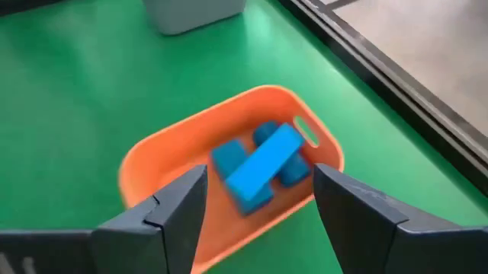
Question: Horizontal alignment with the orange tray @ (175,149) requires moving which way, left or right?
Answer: My answer: left.

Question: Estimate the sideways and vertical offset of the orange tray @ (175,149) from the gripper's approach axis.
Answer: Shift 6.8 centimetres left and 3.0 centimetres down.

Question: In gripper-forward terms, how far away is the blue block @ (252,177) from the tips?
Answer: 6.7 centimetres along the approach axis.

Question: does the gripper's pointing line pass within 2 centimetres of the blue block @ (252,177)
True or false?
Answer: False

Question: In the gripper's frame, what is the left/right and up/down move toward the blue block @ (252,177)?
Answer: The gripper should go 0.4 centimetres left and 3.9 centimetres down.

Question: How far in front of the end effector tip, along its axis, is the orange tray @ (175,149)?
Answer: 9.8 centimetres forward.

